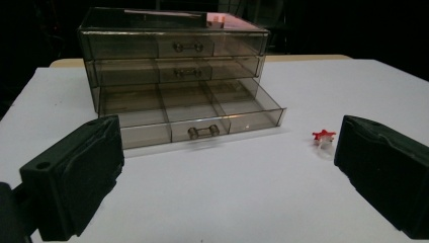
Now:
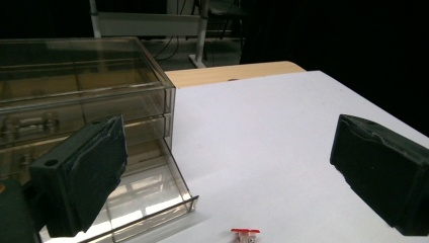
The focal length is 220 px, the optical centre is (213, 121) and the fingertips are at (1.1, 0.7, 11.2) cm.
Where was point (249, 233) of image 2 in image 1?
[327, 135]
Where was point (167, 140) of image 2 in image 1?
[256, 79]
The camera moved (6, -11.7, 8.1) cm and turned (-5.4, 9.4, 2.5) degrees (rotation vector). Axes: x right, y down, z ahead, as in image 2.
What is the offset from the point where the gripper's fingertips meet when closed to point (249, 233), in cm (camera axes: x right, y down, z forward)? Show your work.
Match in image 1: (327, 135)
Lens distortion: small
With the camera's turn undone = (327, 135) rotated by (5.4, -9.4, -2.5) degrees = (284, 110)
Shift in y = 110 − 233 = -123 px
Pixels from centre = 110 − 121 = -11 px
Depth = (focal length × move down − pixels from centre × move ahead) / shift = (220 × (-11.7) − (-11) × 8.1) / (-123) = (-2574 − (-89.1)) / (-123) = -2484.9 / (-123) = 20.2 cm
Right of the camera = (x − centre x) × depth / focal length = (249 − 213) × 20.2 / 220 = 3.3 cm
Down from the camera = (y − centre y) × depth / focal length = (233 − 121) × 20.2 / 220 = 10.3 cm
From the fingertips = (right, down, depth) − fingertips = (3.3, 10.3, 20.2) − (1.1, 0.7, 11.2) = (2.2, 9.6, 9.0) cm
Would closing now pinch that exact spot? no
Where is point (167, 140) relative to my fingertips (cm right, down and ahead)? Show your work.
Match in image 1: (256, 79)
Lens distortion: small
With the camera's turn undone = (256, 79) rotated by (5.4, -9.4, -2.5) degrees = (218, 57)
Shift in y = 57 − 140 = -83 px
Pixels from centre = 57 − 121 = -64 px
Depth = (focal length × move down − pixels from centre × move ahead) / shift = (220 × (-11.7) − (-64) × 8.1) / (-83) = (-2574 − (-518.4)) / (-83) = -2055.6 / (-83) = 24.8 cm
Right of the camera = (x − centre x) × depth / focal length = (167 − 213) × 24.8 / 220 = -5.2 cm
Down from the camera = (y − centre y) × depth / focal length = (140 − 121) × 24.8 / 220 = 2.1 cm
From the fingertips = (right, down, depth) − fingertips = (-5.2, 2.1, 24.8) − (1.1, 0.7, 11.2) = (-6.3, 1.4, 13.6) cm
Would closing now pinch that exact spot? no
